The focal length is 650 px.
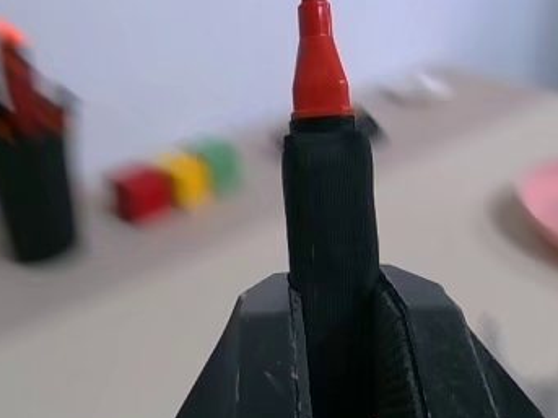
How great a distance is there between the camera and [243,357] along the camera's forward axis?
0.243 feet

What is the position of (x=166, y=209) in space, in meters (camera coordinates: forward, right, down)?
(0.581, -0.101, 0.000)

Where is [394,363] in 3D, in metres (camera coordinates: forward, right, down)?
(0.077, 0.014, 0.019)

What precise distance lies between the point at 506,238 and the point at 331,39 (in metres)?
0.469

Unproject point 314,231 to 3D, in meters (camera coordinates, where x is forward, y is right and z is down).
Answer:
(0.093, 0.005, 0.003)

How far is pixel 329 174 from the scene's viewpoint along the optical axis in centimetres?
9.3

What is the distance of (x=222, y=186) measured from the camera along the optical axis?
61.5 centimetres

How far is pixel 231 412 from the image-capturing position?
66 mm

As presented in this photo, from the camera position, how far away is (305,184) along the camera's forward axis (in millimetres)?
93

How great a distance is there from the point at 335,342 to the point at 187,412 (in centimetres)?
2.9

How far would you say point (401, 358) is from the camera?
2.91 inches

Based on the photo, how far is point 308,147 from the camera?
0.306 feet

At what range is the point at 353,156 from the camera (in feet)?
0.307

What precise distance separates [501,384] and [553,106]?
83.3 cm

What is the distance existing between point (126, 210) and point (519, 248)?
13.17 inches

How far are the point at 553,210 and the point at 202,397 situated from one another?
0.546 metres

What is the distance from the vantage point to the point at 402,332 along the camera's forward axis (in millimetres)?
77
